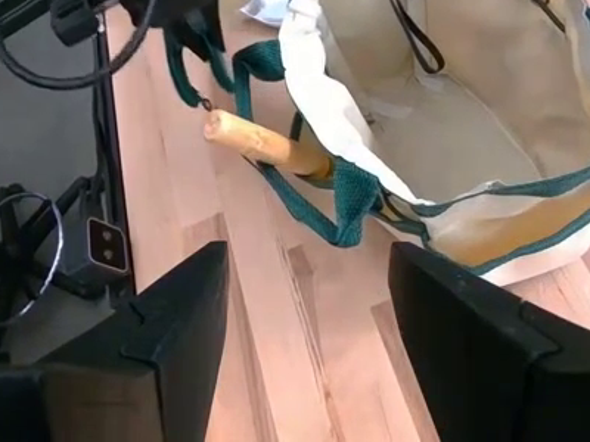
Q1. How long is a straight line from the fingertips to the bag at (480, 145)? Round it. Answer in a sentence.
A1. The Euclidean distance from the gripper fingertips to the bag at (480, 145) is 28 cm.

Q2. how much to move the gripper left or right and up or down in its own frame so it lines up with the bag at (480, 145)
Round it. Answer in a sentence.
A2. To center the bag at (480, 145) on the tool axis, the gripper moves 14 cm right and 4 cm down.

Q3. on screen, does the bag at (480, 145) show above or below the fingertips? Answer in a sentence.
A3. The bag at (480, 145) appears above the fingertips in the frame.

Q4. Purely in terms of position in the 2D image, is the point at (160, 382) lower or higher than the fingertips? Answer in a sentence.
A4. In the 2D image, the point at (160, 382) appears lower than the fingertips.

